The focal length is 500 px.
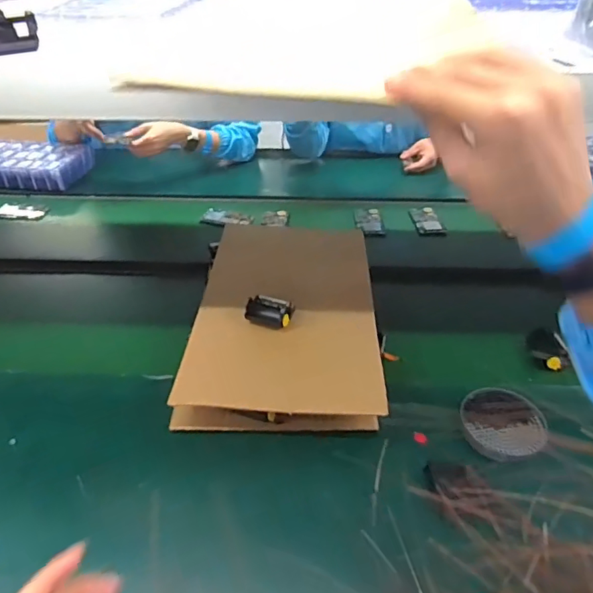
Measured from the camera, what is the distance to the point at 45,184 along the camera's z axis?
4.212 feet

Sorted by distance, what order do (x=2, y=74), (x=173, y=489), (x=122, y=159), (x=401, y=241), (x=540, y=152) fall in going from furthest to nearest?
(x=122, y=159)
(x=401, y=241)
(x=173, y=489)
(x=2, y=74)
(x=540, y=152)

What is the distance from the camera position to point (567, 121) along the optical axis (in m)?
0.304

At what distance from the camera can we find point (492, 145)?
0.304m

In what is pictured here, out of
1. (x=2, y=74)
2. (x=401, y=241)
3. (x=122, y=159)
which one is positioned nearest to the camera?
(x=2, y=74)

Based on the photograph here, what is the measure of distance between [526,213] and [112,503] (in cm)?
61.0

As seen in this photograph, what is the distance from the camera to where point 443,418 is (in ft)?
2.321

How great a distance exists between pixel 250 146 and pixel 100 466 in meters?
1.068

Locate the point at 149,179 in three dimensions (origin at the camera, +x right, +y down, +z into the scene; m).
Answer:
(-0.454, -0.362, 1.541)

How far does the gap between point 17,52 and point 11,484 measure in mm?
553

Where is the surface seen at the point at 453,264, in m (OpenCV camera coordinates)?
(0.355, -0.072, 1.136)

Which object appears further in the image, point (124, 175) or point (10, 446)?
point (124, 175)

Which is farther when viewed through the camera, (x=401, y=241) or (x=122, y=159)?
(x=122, y=159)

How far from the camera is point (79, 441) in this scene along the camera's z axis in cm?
69.5

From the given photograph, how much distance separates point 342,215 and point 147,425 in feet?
2.373

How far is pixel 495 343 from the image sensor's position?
87.0 centimetres

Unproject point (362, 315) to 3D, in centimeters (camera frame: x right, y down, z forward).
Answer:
(10.7, 3.2, 81.9)

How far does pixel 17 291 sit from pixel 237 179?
745 millimetres

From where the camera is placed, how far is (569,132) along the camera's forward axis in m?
0.306

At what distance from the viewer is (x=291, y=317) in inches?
32.21

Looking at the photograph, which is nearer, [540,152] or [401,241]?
[540,152]

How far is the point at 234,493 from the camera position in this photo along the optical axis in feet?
2.214
